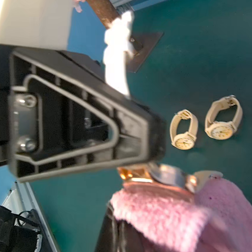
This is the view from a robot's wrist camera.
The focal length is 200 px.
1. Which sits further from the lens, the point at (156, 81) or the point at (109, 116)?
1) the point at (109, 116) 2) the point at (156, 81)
2
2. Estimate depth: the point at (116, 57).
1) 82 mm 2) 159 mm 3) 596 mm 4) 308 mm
1
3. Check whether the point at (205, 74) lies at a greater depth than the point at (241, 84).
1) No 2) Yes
2
